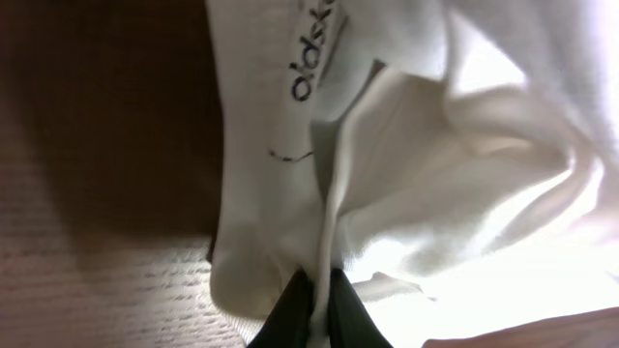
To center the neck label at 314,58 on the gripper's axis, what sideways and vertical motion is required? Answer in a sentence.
The alignment correction needed for the neck label at 314,58 in the end effector's frame is 0.1 in right and 2.5 in up.
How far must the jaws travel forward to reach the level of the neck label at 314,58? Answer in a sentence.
Depth-wise, along the approach, the neck label at 314,58 lies in front of the fingers by 0.6 in.
